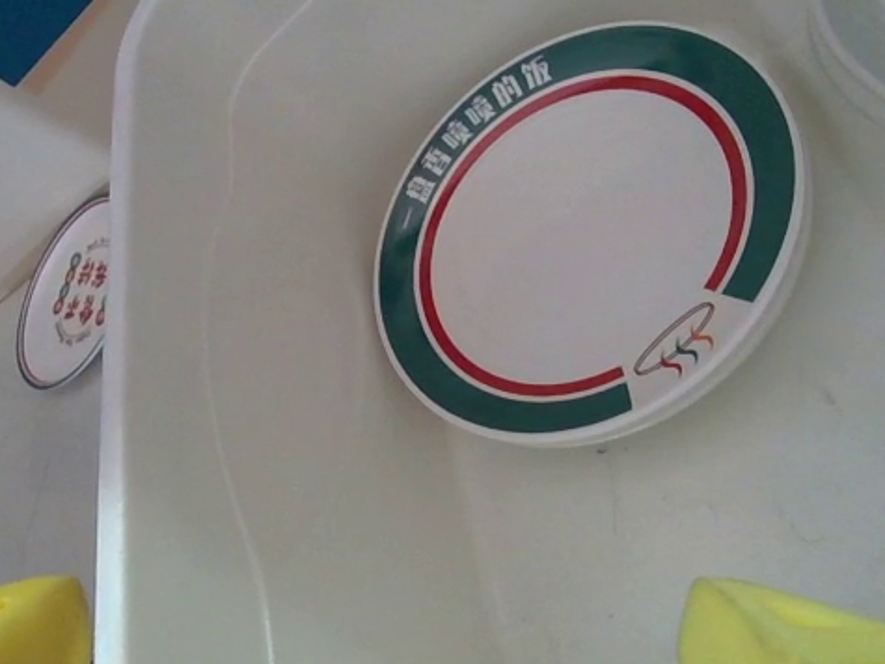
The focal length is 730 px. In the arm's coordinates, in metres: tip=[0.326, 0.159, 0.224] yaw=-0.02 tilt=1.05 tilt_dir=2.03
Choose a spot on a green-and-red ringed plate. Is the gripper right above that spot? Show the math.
Green-and-red ringed plate: pixel (593, 234)
Where the gripper would land: (773, 652)
Gap right in the image ≈ -0.030 m
Gap up in the image ≈ 0.159 m
Image right, in the arm's axes = (cos(yaw), sin(yaw)) = (cos(-0.02), sin(-0.02)) = (1.000, -0.020)
Image up, in the arm's axes = (-sin(yaw), cos(yaw)) = (0.020, 1.000)
Move = gap right × image right + gap up × image up = -0.030 × (1.000, -0.020) + 0.159 × (0.020, 1.000) = (-0.027, 0.160) m
Target = tip + move = (0.326, 0.159) + (-0.027, 0.160) = (0.299, 0.319) m
Distance to move = √((-0.027)² + 0.160²) = 0.162 m
Lined up (within 0.02 m)? 0.162 ≥ 0.02, so no
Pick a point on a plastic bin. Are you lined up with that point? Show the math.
Plastic bin: pixel (120, 372)
Where the gripper would land: (773, 652)
Gap right in the image ≈ -0.129 m
Gap up in the image ≈ 0.077 m
Image right, in the arm's axes = (cos(yaw), sin(yaw)) = (cos(-0.02), sin(-0.02)) = (1.000, -0.020)
Image up, in the arm's axes = (-sin(yaw), cos(yaw)) = (0.020, 1.000)
Move = gap right × image right + gap up × image up = -0.129 × (1.000, -0.020) + 0.077 × (0.020, 1.000) = (-0.127, 0.080) m
Target = tip + move = (0.326, 0.159) + (-0.127, 0.080) = (0.199, 0.239) m
Distance to move = √((-0.127)² + 0.080²) = 0.150 m
Lined up (within 0.02 m)? 0.150 ≥ 0.02, so no
